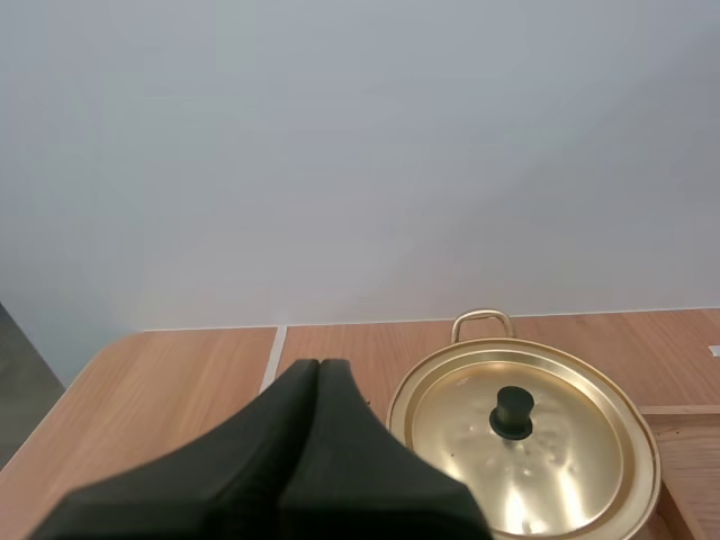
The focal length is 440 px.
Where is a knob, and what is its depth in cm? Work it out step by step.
Pixel: (512, 413)
Edges: (510, 439), (513, 386)
Span in the image = √((513 - 510)² + (439 - 386)²) = 53 px
Real span ≈ 3.3 cm
Distance = focal length · real span / span in the image = 440 · 3.3 / 53 = 27.4 cm
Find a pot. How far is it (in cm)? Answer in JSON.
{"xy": [540, 451], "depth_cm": 27.0}
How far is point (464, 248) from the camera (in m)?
0.448
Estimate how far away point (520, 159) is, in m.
0.393
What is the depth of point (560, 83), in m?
0.356
